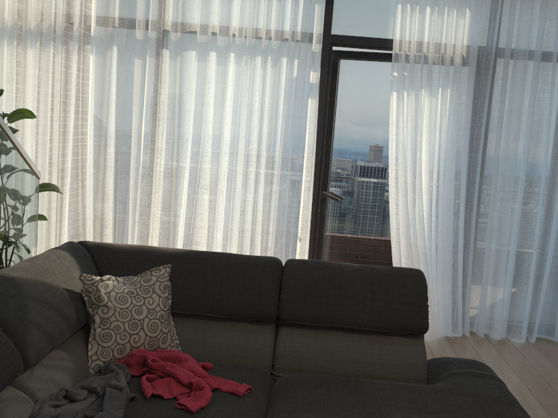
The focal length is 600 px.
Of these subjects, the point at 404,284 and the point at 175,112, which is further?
the point at 175,112

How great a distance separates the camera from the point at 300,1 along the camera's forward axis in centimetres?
414

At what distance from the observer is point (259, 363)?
2523mm

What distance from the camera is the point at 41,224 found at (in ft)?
14.1

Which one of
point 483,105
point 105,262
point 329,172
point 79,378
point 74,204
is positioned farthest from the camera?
point 329,172

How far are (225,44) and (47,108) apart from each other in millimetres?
1309

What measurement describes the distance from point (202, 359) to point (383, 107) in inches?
103

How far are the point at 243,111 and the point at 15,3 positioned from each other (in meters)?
1.70

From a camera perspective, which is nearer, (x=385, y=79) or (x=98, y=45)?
(x=98, y=45)

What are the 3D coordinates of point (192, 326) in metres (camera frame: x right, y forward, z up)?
(-0.37, 2.60, -0.50)

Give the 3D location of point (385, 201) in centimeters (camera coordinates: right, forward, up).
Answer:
(81, 454, 6)

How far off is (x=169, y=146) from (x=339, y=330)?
2.10 meters

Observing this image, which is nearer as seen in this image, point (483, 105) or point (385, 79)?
point (483, 105)

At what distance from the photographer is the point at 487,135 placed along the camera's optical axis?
413cm

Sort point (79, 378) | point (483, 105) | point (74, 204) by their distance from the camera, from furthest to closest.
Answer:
point (74, 204) → point (483, 105) → point (79, 378)

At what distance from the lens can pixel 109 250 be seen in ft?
9.04

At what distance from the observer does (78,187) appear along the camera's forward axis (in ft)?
14.1

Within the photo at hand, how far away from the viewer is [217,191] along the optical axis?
4192mm

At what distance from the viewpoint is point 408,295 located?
2.59 m

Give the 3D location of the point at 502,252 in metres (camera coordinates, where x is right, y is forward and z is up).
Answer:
(1.54, 4.10, -0.30)

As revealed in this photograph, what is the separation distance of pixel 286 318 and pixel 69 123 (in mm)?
2586

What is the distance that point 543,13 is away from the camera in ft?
12.8

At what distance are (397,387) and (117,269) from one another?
1288 millimetres
